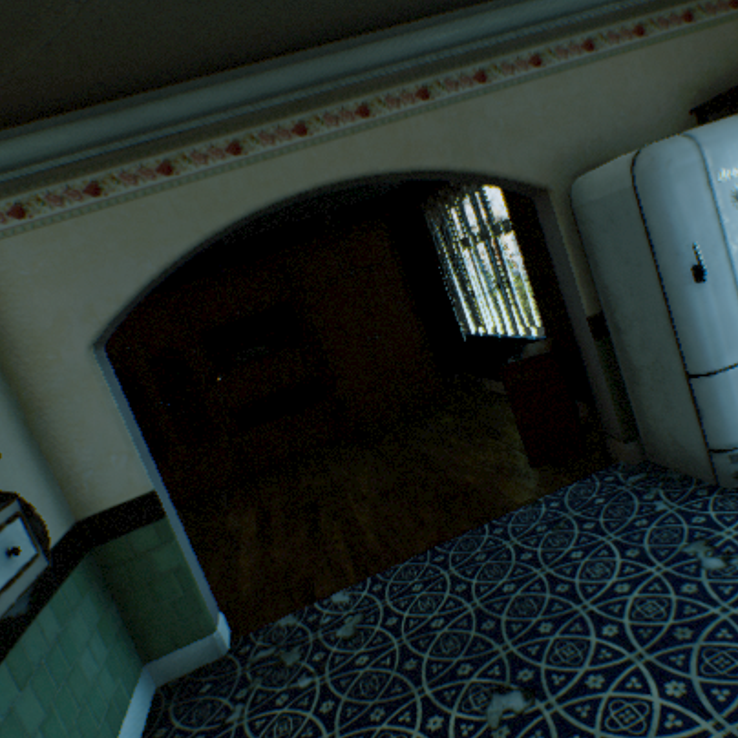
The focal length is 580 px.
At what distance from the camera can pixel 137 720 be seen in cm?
324

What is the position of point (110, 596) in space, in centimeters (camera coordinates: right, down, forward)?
(-149, 133, 354)

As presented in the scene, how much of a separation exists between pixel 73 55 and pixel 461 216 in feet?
235

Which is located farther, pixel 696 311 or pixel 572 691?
pixel 696 311

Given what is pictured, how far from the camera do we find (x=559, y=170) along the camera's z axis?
382cm

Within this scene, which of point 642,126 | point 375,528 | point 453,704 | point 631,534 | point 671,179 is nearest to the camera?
point 453,704

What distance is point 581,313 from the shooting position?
400cm

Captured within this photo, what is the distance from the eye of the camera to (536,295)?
17.0ft

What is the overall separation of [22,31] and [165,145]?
104 centimetres

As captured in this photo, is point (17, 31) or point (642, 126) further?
point (642, 126)

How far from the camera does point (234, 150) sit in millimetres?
3483

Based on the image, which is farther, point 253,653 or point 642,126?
point 642,126

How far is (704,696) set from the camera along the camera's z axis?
2.07m

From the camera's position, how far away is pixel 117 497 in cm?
352

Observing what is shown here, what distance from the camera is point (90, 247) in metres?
3.40

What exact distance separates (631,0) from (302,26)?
90.7 inches

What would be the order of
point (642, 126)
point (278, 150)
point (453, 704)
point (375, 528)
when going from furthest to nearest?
point (375, 528) → point (642, 126) → point (278, 150) → point (453, 704)

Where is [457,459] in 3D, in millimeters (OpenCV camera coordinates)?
(877, 867, 5563)

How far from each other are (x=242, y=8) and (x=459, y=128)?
4.96ft

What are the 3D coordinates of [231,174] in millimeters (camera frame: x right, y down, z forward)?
(-787, -1138, 3488)

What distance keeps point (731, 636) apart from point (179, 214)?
136 inches

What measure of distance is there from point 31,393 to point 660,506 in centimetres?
370

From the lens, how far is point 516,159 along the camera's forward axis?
3.77 metres
